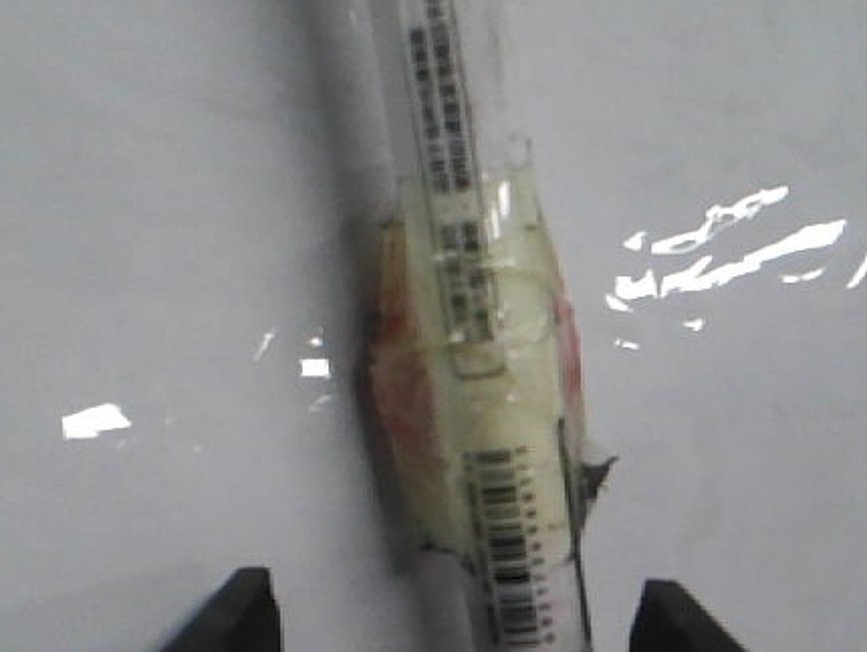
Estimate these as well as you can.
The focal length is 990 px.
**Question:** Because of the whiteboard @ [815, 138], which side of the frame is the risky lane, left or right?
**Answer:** right

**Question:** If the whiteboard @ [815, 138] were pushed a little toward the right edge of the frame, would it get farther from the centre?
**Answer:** yes

